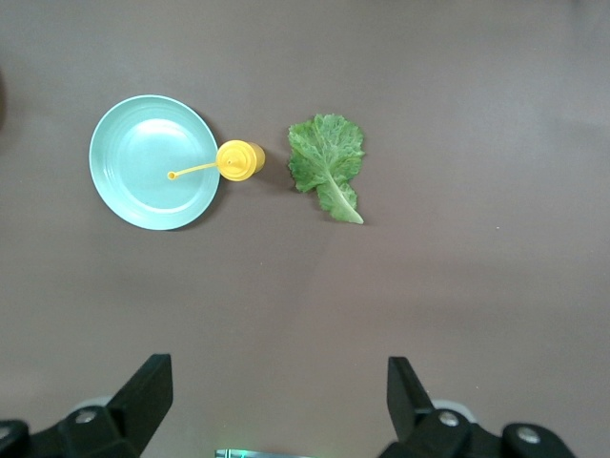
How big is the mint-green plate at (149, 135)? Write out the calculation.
True size ≈ 19.9 cm
Edges: (154, 95), (154, 229)
Size in pixels = 229 − 95 = 134 px
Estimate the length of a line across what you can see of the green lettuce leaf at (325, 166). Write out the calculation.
True size ≈ 14.1 cm
Edges: (325, 114), (325, 210)
Size in pixels = 210 − 114 = 96 px
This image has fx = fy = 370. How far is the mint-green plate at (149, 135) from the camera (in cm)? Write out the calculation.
Distance from the camera = focal length × true size ÷ size in pixels = 370 × 19.9 ÷ 134 = 54.9 cm
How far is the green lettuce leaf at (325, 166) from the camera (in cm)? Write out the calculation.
Distance from the camera = focal length × true size ÷ size in pixels = 370 × 14.1 ÷ 96 = 54.3 cm
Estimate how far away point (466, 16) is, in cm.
52.1
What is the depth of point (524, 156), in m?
0.56
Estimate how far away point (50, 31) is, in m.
0.54
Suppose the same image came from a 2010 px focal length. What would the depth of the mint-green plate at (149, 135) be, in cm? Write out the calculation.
Distance from the camera = focal length × true size ÷ size in pixels = 2010 × 19.9 ÷ 134 = 298.5 cm
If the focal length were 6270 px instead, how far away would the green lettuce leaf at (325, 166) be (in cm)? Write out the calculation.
Distance from the camera = focal length × true size ÷ size in pixels = 6270 × 14.1 ÷ 96 = 920.9 cm
